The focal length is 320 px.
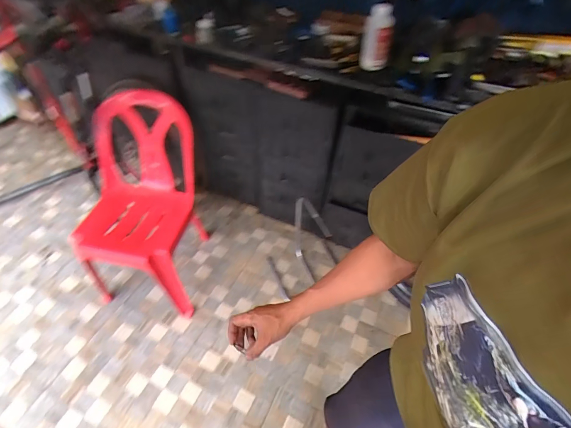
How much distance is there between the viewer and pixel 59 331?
1.35m

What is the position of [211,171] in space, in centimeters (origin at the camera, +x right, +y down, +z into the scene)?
(-41.1, -23.7, 175.2)

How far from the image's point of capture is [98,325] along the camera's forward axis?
1377 mm

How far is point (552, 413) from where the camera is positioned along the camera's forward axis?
212mm

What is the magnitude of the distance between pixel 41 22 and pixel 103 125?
0.35 m

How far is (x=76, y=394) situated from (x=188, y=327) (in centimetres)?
45.3

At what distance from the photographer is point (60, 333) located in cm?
134.4

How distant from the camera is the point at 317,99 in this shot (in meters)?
1.14

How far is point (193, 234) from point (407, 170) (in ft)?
4.79

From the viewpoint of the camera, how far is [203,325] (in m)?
1.39

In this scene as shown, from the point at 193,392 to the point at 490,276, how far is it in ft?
4.17

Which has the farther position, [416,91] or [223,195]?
[223,195]

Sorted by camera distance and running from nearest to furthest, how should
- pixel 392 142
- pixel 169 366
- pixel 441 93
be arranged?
pixel 441 93 → pixel 392 142 → pixel 169 366

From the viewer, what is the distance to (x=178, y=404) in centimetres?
117.7

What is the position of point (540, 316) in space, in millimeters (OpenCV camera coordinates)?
(161, 65, 201)

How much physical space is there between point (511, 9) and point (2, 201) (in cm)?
247.0

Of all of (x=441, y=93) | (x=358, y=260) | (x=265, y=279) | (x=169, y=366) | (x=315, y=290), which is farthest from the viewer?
(x=265, y=279)

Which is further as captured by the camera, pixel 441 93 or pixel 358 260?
pixel 441 93

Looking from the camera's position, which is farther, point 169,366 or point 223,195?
point 223,195

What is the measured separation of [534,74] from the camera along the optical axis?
40.55 inches

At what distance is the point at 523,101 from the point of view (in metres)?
0.21

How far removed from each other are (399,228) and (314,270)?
1.26 m

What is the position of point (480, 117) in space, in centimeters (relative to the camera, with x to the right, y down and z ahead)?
(14.3, -7.1, 23.3)
